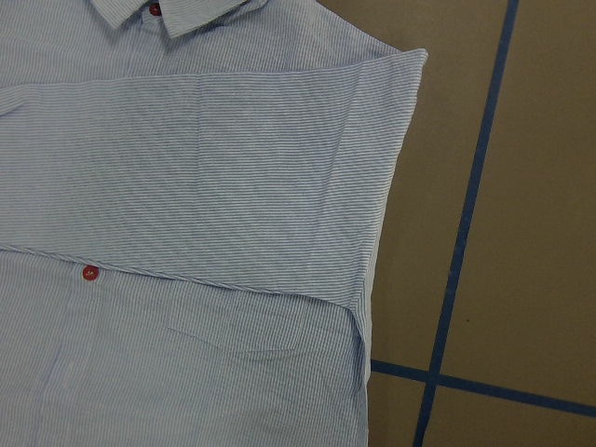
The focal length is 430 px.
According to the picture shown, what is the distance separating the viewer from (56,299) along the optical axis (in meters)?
0.364

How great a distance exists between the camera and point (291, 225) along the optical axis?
379 millimetres

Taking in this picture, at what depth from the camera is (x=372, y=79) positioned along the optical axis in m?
0.376

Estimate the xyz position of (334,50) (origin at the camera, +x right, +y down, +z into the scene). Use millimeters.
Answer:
(32, -156, 393)

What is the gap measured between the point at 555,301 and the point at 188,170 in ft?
1.151

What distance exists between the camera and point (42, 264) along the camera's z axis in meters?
0.365

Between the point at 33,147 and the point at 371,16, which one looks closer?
the point at 33,147

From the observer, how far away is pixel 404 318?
0.383 m

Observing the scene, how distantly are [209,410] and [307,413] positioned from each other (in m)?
0.083

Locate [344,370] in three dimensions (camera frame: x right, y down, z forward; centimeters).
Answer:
(3.9, 12.8, 37.1)

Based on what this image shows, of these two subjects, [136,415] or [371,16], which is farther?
[371,16]

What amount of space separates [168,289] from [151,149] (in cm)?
12.2

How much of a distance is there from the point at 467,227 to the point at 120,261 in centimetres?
30.6

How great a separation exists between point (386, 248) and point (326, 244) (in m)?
0.055

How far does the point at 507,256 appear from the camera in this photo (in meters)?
0.392

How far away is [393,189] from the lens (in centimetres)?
38.8

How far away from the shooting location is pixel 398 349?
0.381m

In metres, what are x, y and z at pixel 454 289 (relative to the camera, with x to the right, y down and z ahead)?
(0.140, 0.060, 0.388)

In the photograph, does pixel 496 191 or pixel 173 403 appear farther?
pixel 496 191

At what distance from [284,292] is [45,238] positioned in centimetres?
20.9

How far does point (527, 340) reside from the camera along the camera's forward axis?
38.9cm
